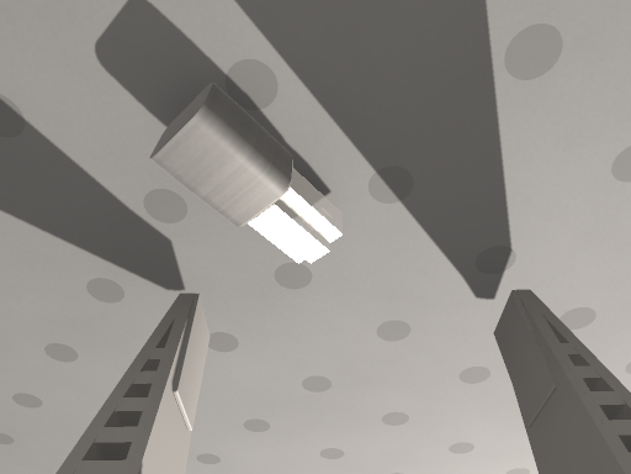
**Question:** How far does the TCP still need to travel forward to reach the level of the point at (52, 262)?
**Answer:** around 0.9 centimeters

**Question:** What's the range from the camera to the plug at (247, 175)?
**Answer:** around 7.4 centimeters

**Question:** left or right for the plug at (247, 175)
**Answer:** left

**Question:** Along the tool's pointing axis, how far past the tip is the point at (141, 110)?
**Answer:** around 0.9 centimeters

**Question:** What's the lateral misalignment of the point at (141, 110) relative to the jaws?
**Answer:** left: 3.9 centimeters

